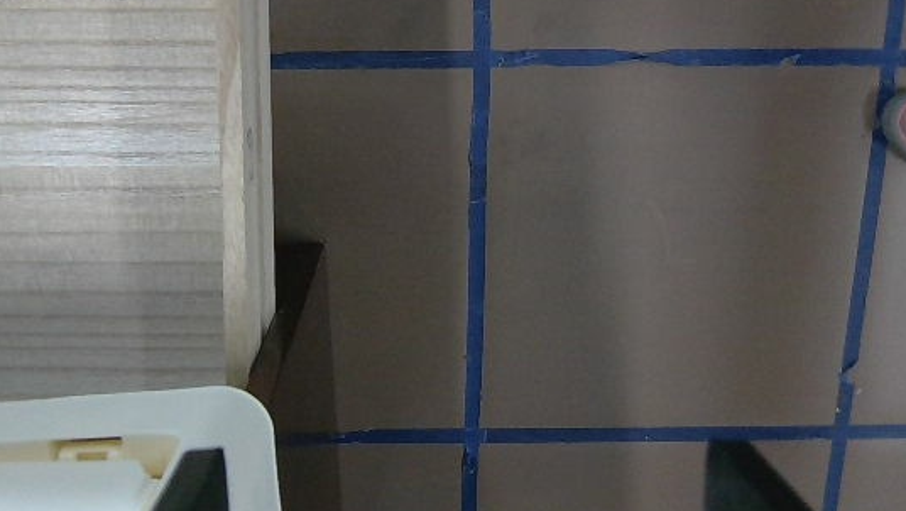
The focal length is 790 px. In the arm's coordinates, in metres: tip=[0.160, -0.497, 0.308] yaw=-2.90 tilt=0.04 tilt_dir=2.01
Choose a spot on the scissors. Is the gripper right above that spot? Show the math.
Scissors: at (903, 102)
Going straight down, the gripper lands at: (419, 197)
Error right in the image ~ 0.279 m
Error up in the image ~ 0.052 m
Image right, in the arm's axes = (cos(yaw), sin(yaw)) = (cos(-2.90), sin(-2.90)) = (-0.971, -0.239)
Image up, in the arm's axes = (-sin(yaw), cos(yaw)) = (0.239, -0.971)
Move = error right * image right + error up * image up = 0.279 * (-0.971, -0.239) + 0.052 * (0.239, -0.971) = (-0.258, -0.117) m
New position = tip + move = (0.160, -0.497) + (-0.258, -0.117) = (-0.098, -0.614) m
Distance to move = sqrt((-0.258)**2 + (-0.117)**2) = 0.283 m
Lined up (within 0.02 m)? 0.283 >= 0.02, so no
